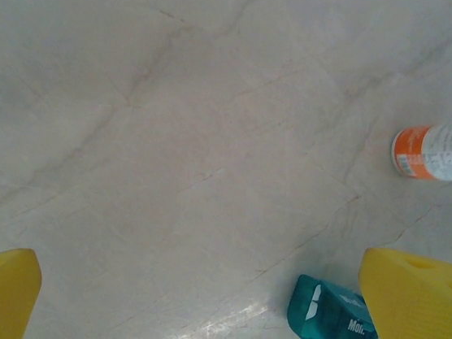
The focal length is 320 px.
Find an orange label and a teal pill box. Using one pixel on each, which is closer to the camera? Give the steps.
Orange label: at (410, 149), depth: about 24.9 cm
Teal pill box: at (328, 313), depth: about 20.1 cm
Compare the depths: 20.1 < 24.9
Closer: teal pill box
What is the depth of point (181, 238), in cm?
21.2
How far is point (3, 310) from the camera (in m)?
0.079
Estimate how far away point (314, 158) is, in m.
0.244
